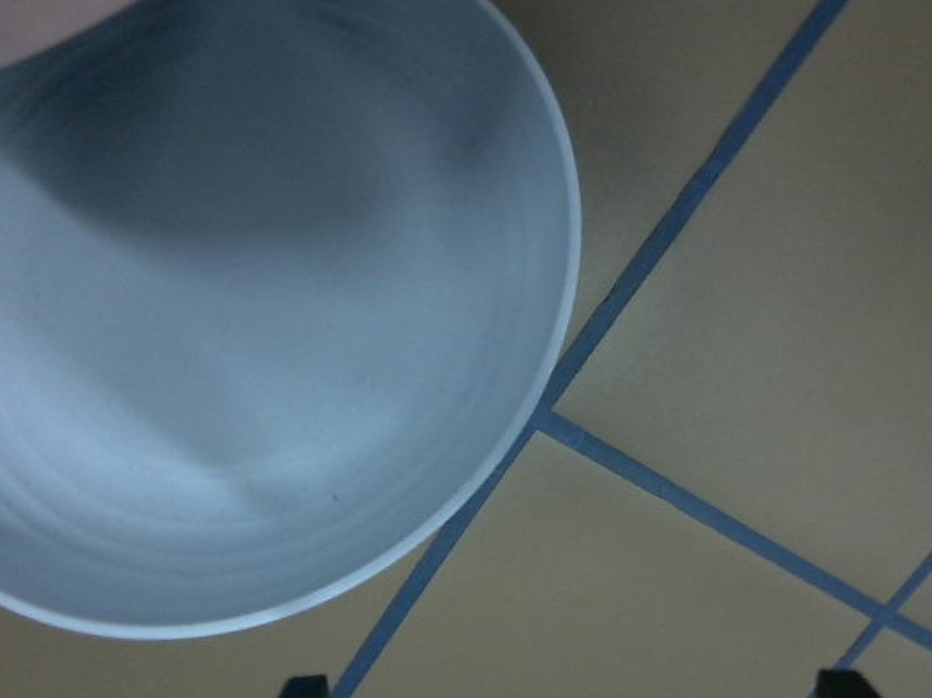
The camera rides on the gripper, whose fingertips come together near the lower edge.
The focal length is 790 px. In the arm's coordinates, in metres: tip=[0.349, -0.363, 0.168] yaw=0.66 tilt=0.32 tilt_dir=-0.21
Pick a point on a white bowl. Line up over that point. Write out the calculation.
White bowl: pixel (268, 232)
Going straight down, the gripper lands at: (447, 400)
Offset right in the picture ≈ -0.059 m
Offset up in the picture ≈ 0.075 m
Picture right, in the arm's axes = (cos(yaw), sin(yaw)) = (cos(0.66), sin(0.66)) = (0.790, 0.613)
Picture up, in the arm's axes = (-sin(yaw), cos(yaw)) = (-0.613, 0.790)
Move = offset right × picture right + offset up × picture up = -0.059 × (0.790, 0.613) + 0.075 × (-0.613, 0.790) = (-0.093, 0.023) m
New position = tip + move = (0.349, -0.363) + (-0.093, 0.023) = (0.256, -0.340) m
Length of the move = √((-0.093)² + 0.023²) = 0.096 m
Lined up already (within 0.02 m)? 0.096 ≥ 0.02, so no
